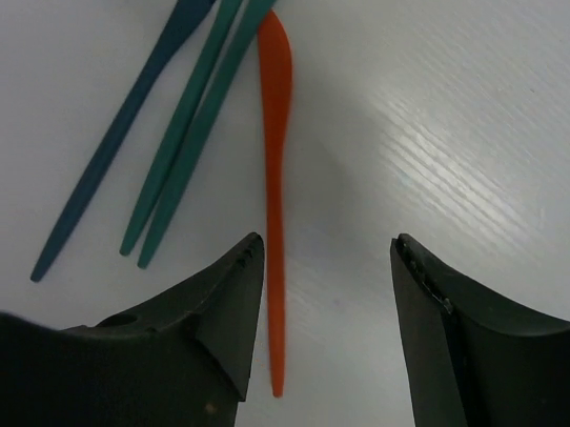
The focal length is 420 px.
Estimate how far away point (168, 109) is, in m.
0.18
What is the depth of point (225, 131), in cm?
18.1
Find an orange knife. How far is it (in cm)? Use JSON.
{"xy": [273, 196], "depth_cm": 18.6}
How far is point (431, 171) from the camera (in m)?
0.18
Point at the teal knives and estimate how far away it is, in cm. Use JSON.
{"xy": [218, 80], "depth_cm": 17.5}
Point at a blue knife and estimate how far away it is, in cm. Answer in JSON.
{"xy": [139, 101], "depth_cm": 17.8}
